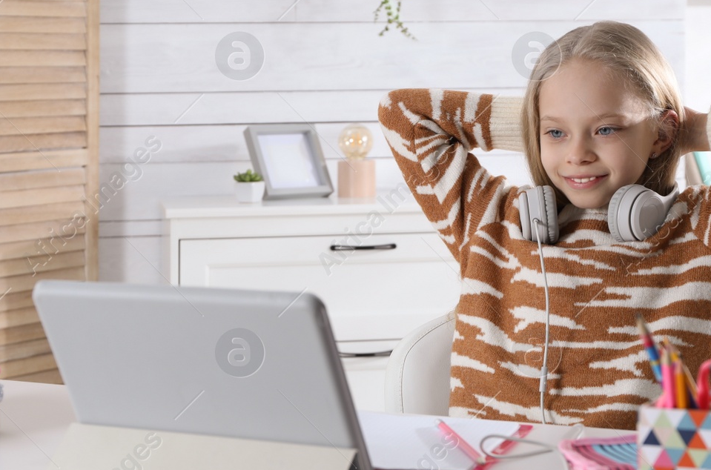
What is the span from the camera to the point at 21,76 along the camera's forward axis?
2792 millimetres

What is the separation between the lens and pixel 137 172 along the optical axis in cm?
309

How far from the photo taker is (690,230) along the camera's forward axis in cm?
137

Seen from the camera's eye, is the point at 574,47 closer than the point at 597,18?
Yes

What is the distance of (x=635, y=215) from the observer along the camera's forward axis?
132cm

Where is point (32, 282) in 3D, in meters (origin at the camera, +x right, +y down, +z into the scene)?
(-0.89, 0.13, 2.90)

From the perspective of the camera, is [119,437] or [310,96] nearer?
[119,437]

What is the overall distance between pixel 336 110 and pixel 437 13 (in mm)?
429

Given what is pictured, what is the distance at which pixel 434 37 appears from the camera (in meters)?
3.17

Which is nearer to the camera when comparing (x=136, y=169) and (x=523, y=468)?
(x=523, y=468)

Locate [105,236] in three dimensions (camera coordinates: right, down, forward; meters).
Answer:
(-0.74, 0.00, 3.10)

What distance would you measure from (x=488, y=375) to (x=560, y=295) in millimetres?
143

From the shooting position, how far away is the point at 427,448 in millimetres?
1025

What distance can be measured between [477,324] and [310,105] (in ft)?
6.00

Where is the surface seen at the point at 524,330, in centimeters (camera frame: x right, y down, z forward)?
(23, 13, 139)

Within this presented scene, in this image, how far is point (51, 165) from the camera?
2.88 meters

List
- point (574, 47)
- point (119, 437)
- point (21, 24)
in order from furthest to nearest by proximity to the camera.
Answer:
point (21, 24) → point (574, 47) → point (119, 437)

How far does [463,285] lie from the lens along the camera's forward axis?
147 centimetres

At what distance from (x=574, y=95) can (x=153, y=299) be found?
0.75m

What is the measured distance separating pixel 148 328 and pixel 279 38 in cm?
236

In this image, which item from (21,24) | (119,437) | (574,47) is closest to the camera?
(119,437)

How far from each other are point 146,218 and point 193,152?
0.79ft

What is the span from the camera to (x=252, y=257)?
9.01ft
